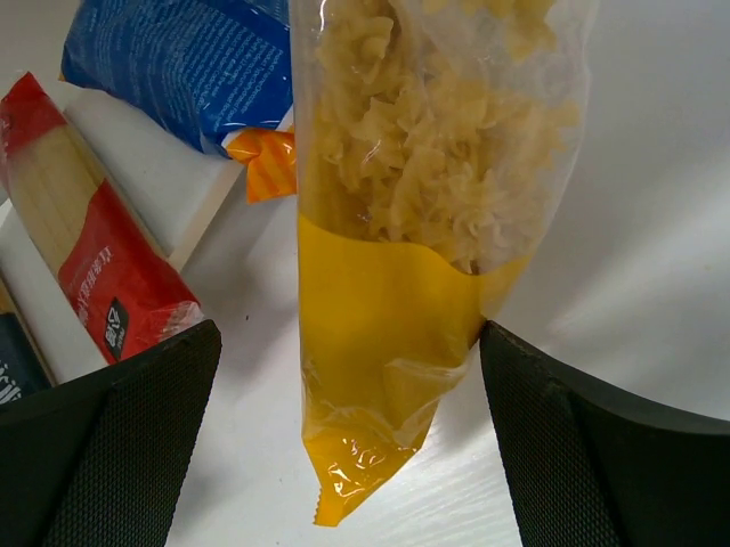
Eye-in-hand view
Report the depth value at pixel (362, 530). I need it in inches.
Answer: ~11.0 in
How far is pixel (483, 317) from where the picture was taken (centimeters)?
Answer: ~13.4 cm
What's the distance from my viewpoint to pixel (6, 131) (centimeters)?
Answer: ~34.0 cm
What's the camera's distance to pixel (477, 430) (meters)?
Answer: ~0.259 m
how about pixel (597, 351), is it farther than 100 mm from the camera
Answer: yes
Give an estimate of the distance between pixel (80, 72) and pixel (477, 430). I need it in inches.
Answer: ~13.5 in
